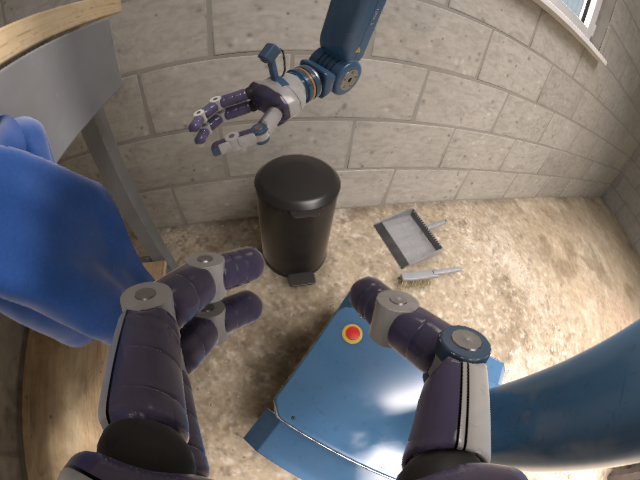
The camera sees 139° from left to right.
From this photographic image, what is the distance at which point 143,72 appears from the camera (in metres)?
0.52

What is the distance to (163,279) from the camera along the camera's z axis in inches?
3.11

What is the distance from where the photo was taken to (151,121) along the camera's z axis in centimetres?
64.8

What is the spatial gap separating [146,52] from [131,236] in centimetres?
79.5

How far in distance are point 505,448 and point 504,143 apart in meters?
1.29

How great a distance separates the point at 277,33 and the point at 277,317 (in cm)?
86.6

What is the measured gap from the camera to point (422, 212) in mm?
1237

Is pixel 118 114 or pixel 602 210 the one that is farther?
pixel 602 210

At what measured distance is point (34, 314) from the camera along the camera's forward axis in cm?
10.4

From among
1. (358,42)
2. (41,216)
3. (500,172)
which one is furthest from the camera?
(500,172)

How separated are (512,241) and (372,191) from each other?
34.05 inches

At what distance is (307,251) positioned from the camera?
0.83m

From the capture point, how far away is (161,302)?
0.215ft

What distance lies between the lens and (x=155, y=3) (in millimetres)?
378

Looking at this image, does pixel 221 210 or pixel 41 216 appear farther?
pixel 221 210

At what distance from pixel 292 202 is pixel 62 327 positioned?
1.885ft

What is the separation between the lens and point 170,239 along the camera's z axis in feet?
3.26

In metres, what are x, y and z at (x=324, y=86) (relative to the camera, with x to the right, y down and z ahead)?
(0.007, -0.232, 0.353)

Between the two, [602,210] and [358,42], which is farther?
[602,210]

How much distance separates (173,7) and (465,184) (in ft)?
4.70

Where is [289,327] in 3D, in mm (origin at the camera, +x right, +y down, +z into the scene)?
(-101, 289, 839)

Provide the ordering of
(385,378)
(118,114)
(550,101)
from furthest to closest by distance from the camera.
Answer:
1. (550,101)
2. (118,114)
3. (385,378)

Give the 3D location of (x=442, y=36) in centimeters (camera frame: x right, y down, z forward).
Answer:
(38.9, -64.6, 60.2)
